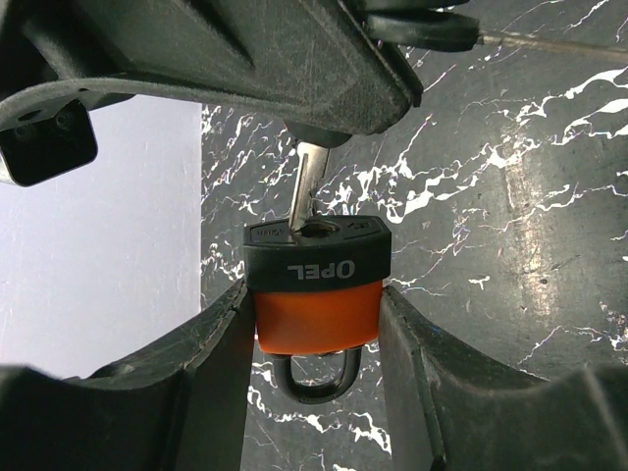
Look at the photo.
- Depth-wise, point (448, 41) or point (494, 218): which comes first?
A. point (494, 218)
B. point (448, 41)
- B
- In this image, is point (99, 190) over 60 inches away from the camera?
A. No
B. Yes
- A
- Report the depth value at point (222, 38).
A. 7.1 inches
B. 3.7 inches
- B
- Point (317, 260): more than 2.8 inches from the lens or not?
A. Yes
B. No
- A
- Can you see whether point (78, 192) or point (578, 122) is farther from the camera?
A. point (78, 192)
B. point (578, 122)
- A
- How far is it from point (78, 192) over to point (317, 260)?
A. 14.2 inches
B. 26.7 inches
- B
